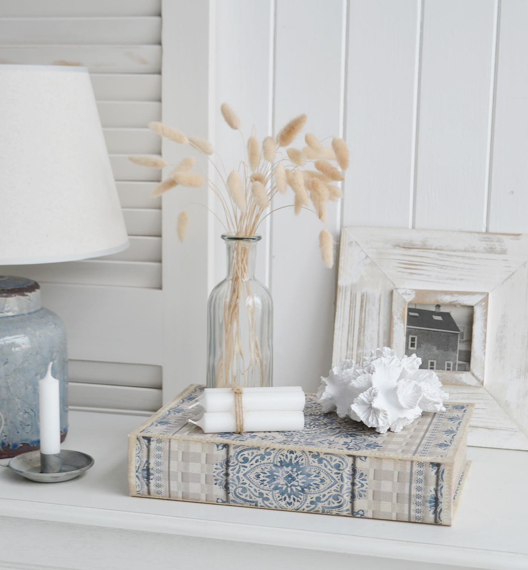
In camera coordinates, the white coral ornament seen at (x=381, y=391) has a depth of ninety-five centimetres.
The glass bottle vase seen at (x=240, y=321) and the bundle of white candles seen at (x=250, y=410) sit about thirteen centimetres from each other.
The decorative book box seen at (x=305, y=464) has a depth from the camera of ninety centimetres.
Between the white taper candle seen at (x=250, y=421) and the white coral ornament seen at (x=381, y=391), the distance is fourteen centimetres.
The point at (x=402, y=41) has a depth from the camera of one hundred eleven centimetres.
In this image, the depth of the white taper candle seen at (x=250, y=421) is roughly ninety-three centimetres.
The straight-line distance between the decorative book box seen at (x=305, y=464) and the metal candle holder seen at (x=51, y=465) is twenty-seven centimetres.
